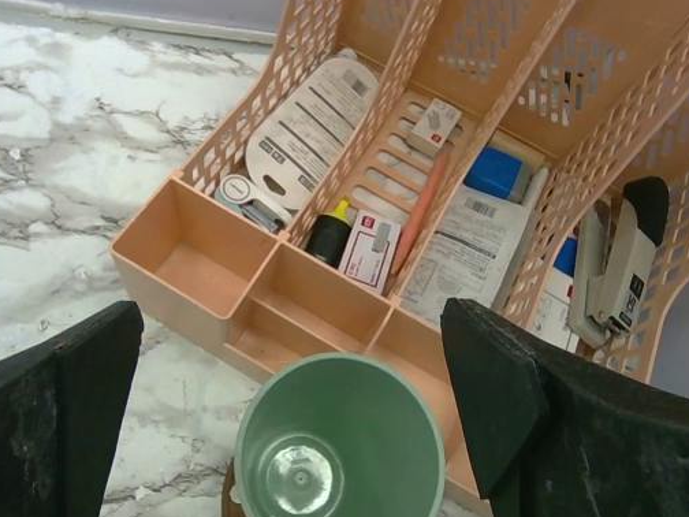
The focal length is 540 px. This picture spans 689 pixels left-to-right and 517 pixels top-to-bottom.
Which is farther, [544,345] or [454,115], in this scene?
[454,115]

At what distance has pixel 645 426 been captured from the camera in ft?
0.209

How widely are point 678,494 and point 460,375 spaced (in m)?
0.076

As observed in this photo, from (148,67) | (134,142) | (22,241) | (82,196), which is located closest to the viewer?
(22,241)

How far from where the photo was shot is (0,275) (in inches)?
14.60

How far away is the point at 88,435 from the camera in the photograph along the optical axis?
11.0cm

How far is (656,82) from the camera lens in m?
0.361

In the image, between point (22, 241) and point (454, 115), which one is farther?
point (454, 115)

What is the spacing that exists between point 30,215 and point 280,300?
0.203 meters

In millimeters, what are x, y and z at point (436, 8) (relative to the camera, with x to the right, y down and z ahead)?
(72, -196, 419)

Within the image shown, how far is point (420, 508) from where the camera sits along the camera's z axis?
0.228m

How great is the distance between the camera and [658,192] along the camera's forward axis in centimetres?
44.0

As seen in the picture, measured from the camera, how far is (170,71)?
485mm

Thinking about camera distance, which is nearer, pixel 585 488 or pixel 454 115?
pixel 585 488

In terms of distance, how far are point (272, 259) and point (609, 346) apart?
0.256 m

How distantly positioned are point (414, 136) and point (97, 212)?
0.911 feet

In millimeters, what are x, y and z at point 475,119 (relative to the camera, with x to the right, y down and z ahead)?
(123, -131, 512)

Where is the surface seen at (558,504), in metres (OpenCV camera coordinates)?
(0.033, 0.038, 0.085)

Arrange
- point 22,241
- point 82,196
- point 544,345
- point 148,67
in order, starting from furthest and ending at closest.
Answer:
point 148,67 > point 82,196 > point 22,241 > point 544,345

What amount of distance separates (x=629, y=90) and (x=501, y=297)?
183 millimetres

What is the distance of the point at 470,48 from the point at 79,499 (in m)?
0.450

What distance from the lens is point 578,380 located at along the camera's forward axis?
0.088m

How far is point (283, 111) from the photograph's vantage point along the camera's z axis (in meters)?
0.445
